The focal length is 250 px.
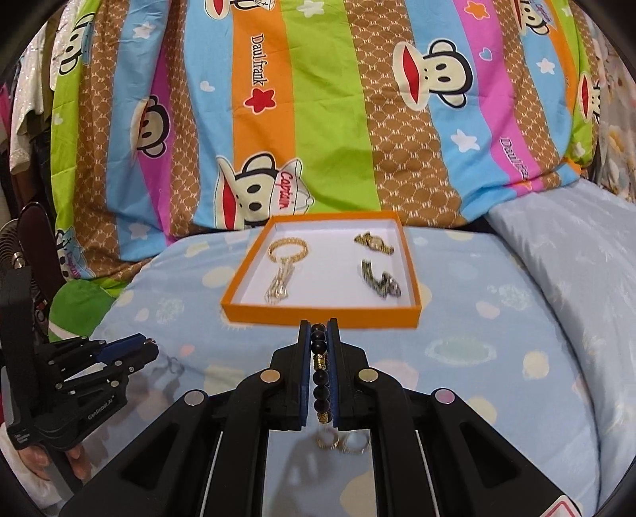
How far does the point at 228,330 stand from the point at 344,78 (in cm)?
51.6

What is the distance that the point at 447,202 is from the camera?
1.187 feet

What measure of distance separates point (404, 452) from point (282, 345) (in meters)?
0.203

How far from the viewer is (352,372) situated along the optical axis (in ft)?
0.258

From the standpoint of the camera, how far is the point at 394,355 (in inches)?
8.21

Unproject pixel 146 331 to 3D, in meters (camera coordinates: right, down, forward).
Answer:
(-0.233, 0.086, 0.266)

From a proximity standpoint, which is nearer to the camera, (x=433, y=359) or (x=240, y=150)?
(x=433, y=359)

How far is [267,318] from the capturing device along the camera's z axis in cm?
24.8

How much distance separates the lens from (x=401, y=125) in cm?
41.1

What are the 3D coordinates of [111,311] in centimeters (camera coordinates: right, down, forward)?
(-35.7, 7.6, 30.6)

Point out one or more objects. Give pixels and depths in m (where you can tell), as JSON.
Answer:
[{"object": "black bead bracelet", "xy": [320, 374]}, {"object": "striped cartoon-monkey sheet", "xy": [318, 119], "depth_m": 0.429}, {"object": "gold watch", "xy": [374, 241], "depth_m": 0.342}, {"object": "orange tray", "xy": [318, 312], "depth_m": 0.231}, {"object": "gold chain bracelet", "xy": [287, 251]}, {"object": "dark watch", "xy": [380, 282], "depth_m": 0.274}]

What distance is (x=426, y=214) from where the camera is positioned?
381mm

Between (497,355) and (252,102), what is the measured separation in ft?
1.933

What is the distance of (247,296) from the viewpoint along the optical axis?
297mm

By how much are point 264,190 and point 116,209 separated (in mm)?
397

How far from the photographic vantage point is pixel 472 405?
0.151 metres

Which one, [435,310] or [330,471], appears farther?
[435,310]

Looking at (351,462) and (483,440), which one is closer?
(483,440)
